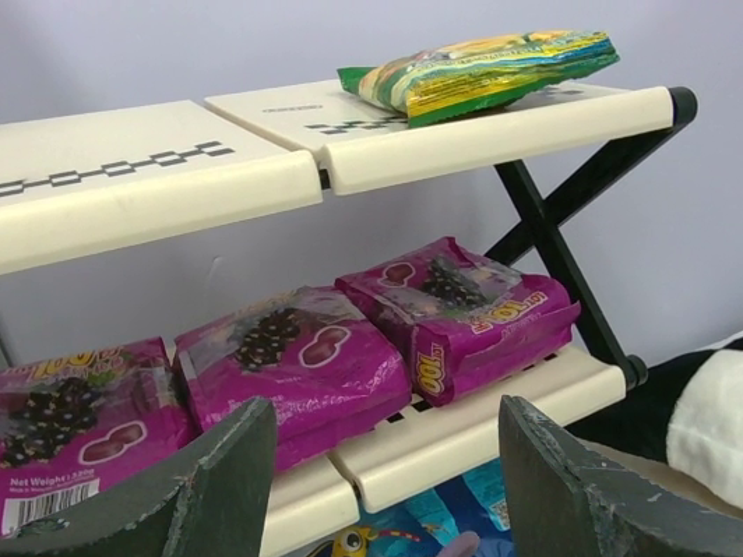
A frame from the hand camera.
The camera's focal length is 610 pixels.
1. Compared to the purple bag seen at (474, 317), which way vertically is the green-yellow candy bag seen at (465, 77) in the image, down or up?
up
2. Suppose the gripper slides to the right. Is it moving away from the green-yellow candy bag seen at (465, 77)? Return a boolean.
false
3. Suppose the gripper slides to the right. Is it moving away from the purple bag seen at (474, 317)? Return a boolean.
false
